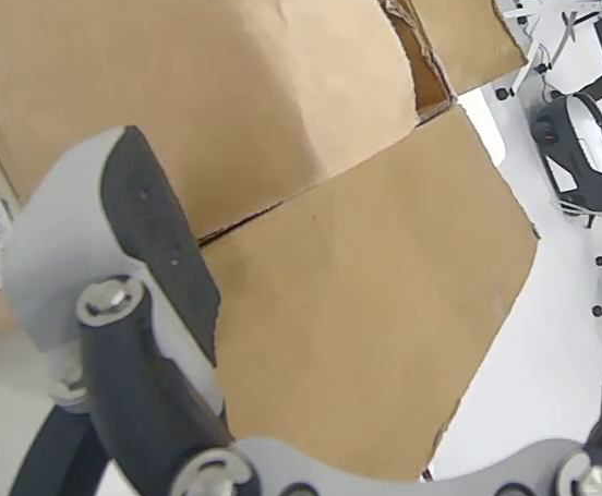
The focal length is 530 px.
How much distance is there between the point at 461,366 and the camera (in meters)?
0.26

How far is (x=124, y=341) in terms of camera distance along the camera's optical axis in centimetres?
8.6

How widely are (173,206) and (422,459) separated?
0.516 ft

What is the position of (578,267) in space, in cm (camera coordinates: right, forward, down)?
(151.8, 271.8, 13.5)

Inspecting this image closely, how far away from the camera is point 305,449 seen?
18.6cm

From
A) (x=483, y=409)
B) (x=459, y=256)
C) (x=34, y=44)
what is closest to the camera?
(x=34, y=44)

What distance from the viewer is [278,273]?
20.4 centimetres

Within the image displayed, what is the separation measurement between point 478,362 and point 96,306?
0.711 ft

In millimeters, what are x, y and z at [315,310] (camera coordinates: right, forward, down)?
(6, 209, 23)

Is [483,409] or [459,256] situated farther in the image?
[483,409]

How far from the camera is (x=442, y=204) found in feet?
0.97

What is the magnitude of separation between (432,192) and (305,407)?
0.15 metres

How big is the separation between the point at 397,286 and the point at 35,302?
17.2 cm

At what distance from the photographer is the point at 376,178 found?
0.26m

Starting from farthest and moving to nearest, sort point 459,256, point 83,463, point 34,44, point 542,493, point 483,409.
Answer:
point 483,409
point 459,256
point 34,44
point 83,463
point 542,493

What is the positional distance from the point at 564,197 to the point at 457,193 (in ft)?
9.37

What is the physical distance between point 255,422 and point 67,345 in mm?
90

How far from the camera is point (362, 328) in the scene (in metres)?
0.22

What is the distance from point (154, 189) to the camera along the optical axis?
0.11 m

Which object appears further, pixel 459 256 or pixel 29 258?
pixel 459 256

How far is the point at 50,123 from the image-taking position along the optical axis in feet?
0.54

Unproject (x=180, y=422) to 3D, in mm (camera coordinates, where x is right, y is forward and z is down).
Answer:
(-16, 81, 23)

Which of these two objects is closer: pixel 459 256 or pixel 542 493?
pixel 542 493
